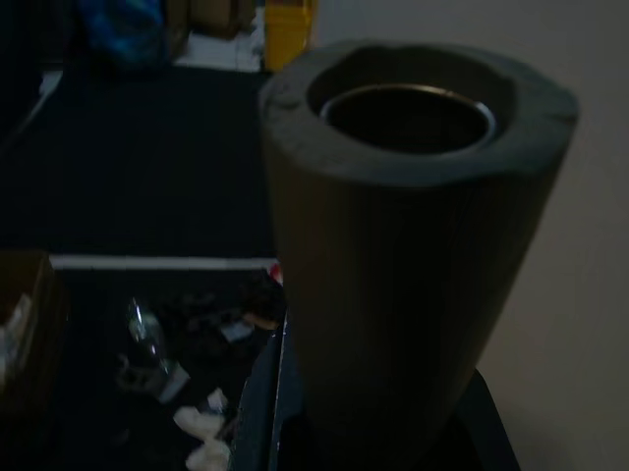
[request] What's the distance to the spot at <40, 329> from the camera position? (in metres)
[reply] About 0.775 m
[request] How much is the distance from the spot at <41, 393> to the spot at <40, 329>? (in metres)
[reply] About 0.123 m
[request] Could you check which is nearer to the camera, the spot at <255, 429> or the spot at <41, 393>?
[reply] The spot at <255, 429>
